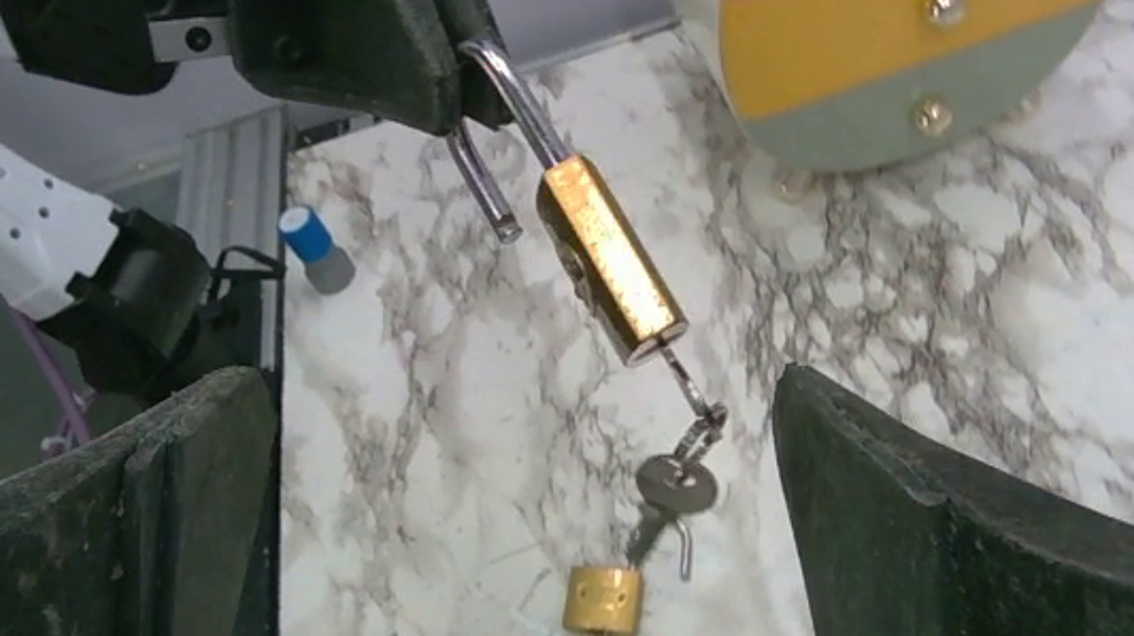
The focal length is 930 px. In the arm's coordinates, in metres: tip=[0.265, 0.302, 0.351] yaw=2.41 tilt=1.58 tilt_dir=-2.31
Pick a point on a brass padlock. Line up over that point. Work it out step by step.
Brass padlock: pixel (607, 256)
Spot straight below the gripper: below the picture
Error right in the picture: about 0.017 m
Error up in the picture: about 0.013 m
Picture right, in the arm's axes = (cos(yaw), sin(yaw)) = (cos(2.41), sin(2.41)) = (-0.744, 0.668)
Picture up, in the arm's axes = (-sin(yaw), cos(yaw)) = (-0.668, -0.744)
Move = error right * picture right + error up * picture up = 0.017 * (-0.744, 0.668) + 0.013 * (-0.668, -0.744) = (-0.021, 0.002) m
Target = tip + move = (0.265, 0.302) + (-0.021, 0.002) = (0.244, 0.304) m
Distance to move = sqrt((-0.021)^2 + 0.002^2) = 0.021 m
Lined up already (within 0.02 m)? 0.021 >= 0.02, so no
